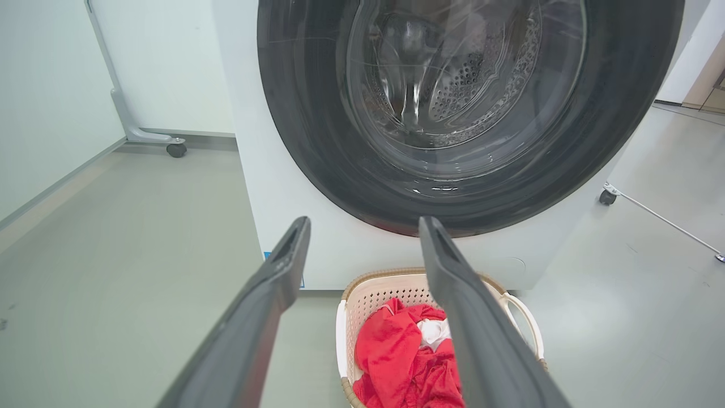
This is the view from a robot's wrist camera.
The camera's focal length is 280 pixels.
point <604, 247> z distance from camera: 93 cm
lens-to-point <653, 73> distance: 31 cm
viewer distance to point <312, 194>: 46 cm
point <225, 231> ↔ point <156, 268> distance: 17 cm
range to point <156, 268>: 61 cm
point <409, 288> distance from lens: 52 cm
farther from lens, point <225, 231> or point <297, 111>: point <225, 231>
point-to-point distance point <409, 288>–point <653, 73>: 45 cm
